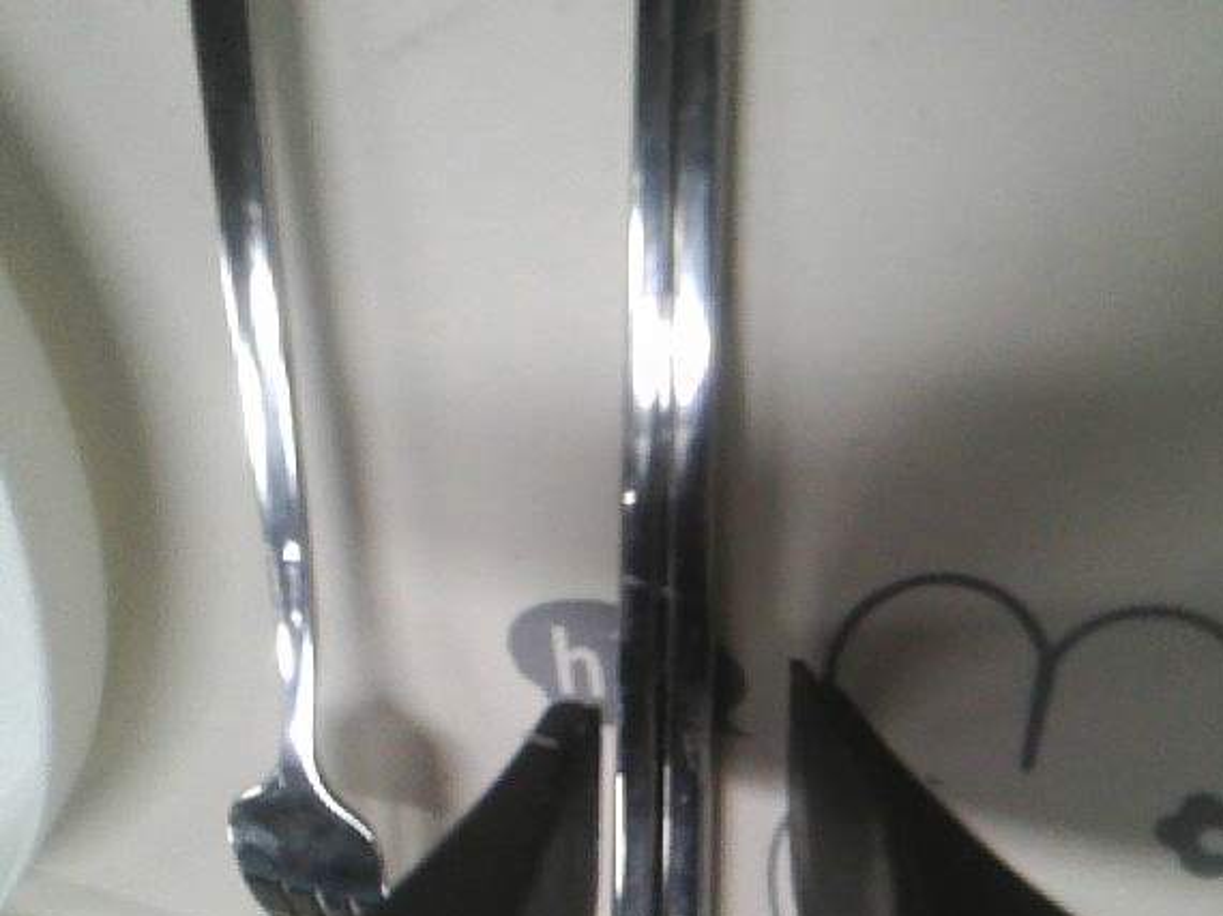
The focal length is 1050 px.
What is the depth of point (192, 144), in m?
0.127
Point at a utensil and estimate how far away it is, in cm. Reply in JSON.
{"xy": [666, 835], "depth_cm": 14.1}
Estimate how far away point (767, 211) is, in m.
0.111
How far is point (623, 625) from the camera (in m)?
0.133
